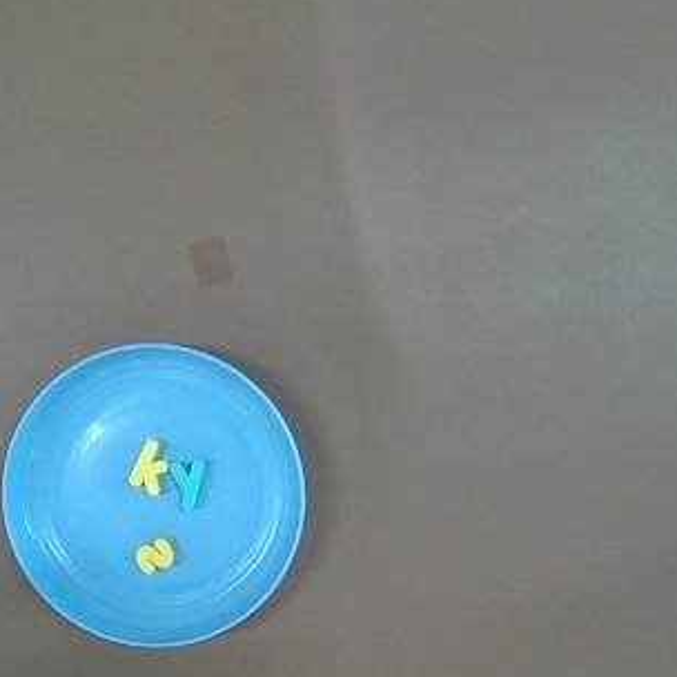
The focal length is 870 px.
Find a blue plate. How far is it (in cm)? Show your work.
Location: (83, 524)
Edges: (47, 389), (261, 603)
Span in the image = √((261 − 47)² + (603 − 389)²) = 303 px
Real span ≈ 19.7 cm
Distance from the camera = focal length × real span / span in the image = 870 × 19.7 / 303 = 56.6 cm
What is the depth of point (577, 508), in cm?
57.2
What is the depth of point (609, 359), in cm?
56.7
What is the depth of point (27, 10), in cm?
56.9
